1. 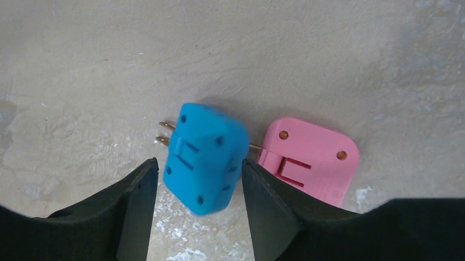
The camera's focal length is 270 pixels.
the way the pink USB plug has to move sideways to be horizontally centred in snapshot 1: left.
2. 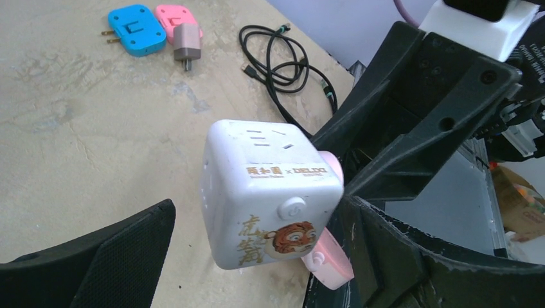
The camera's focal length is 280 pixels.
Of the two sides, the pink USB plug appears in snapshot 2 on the left.
